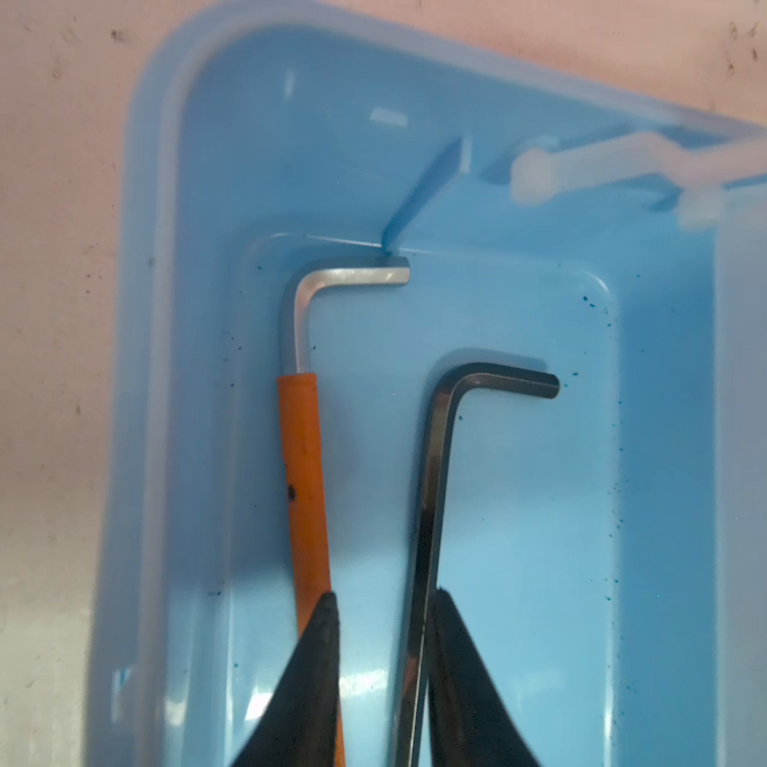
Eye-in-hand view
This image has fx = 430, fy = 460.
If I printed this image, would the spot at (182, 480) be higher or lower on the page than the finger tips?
Higher.

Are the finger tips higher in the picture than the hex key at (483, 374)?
No.

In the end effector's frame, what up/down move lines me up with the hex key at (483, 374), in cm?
2.4 centimetres up.

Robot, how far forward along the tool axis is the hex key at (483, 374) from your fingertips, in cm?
6.7 centimetres forward.

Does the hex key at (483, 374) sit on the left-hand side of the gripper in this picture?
No.

